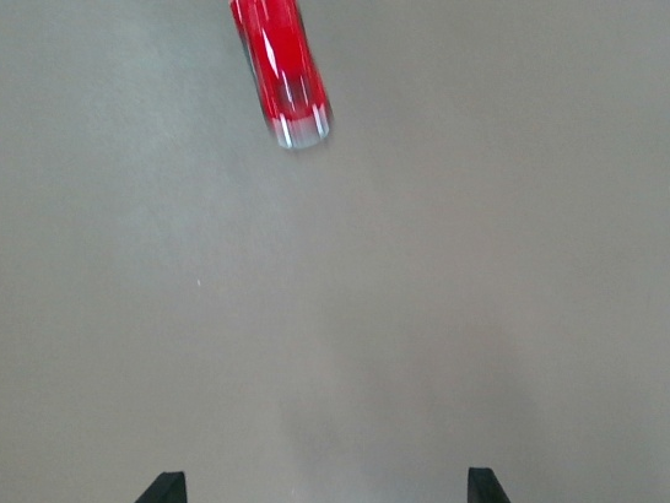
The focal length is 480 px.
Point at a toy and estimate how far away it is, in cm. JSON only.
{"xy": [281, 71], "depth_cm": 32.8}
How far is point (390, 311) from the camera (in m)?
0.369
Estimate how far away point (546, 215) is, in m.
0.379
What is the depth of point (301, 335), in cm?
36.4
